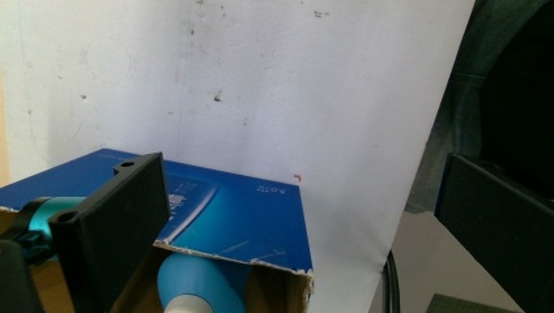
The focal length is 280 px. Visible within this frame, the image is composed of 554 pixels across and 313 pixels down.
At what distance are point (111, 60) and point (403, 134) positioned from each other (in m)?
0.348

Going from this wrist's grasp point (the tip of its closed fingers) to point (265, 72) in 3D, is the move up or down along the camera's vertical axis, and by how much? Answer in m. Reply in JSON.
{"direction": "up", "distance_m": 0.103}

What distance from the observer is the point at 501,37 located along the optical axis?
385 mm

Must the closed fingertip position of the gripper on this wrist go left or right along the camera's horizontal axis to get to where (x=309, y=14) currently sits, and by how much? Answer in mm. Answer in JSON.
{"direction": "right", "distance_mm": 25}

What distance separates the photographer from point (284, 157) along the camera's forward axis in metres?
0.348

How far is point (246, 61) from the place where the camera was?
317 mm

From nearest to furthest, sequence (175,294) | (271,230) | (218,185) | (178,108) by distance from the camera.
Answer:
(175,294) → (271,230) → (218,185) → (178,108)

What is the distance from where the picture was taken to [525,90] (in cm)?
34.8

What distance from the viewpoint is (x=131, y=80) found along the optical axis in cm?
32.2

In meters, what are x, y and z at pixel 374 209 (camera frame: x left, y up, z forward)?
(-0.126, -0.069, 0.369)

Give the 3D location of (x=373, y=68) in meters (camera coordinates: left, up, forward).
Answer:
(-0.108, 0.100, 0.320)

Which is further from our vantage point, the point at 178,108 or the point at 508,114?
the point at 508,114

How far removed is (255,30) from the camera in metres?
0.308

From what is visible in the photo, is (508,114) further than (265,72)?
Yes

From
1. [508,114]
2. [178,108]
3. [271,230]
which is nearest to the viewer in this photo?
[271,230]

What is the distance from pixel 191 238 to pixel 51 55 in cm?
27.5

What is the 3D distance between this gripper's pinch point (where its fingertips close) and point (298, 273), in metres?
0.115

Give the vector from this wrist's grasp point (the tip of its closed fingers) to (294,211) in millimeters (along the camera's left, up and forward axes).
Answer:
(-8, -49, 175)

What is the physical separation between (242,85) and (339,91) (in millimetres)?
111

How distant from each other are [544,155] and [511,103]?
0.074 metres

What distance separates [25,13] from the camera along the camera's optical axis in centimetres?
30.2

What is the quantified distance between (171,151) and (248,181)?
10.2 cm

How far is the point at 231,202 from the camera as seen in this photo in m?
0.280

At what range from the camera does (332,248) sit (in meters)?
0.384

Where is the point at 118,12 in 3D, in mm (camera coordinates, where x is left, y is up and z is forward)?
(171, 155, 302)

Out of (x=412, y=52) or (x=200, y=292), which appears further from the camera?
(x=412, y=52)

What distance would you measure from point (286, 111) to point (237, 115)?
0.058 meters
